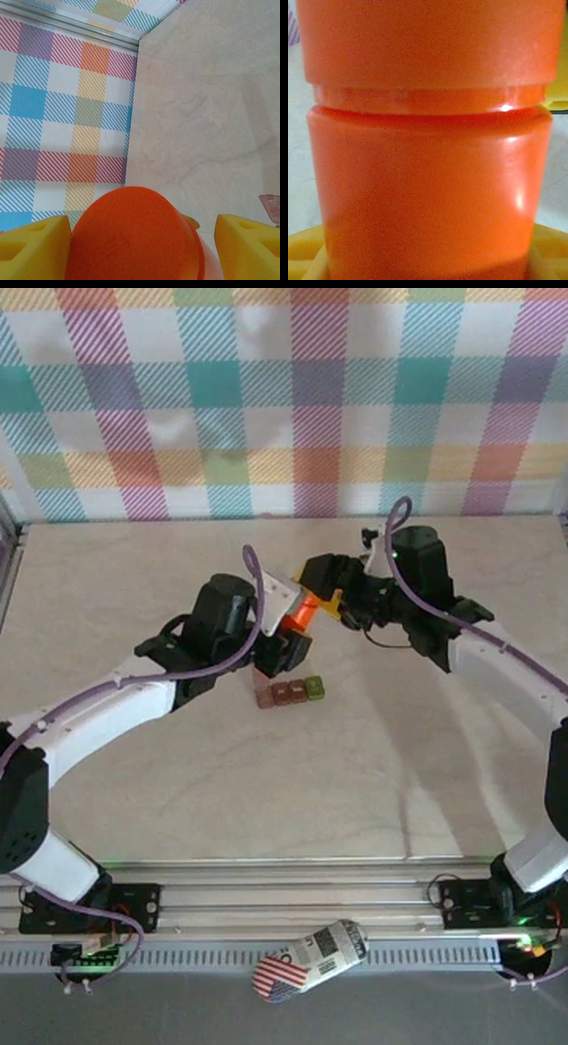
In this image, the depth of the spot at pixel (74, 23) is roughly 0.674 metres.
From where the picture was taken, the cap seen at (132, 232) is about 0.082 metres away.
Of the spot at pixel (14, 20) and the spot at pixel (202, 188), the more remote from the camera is the spot at pixel (14, 20).
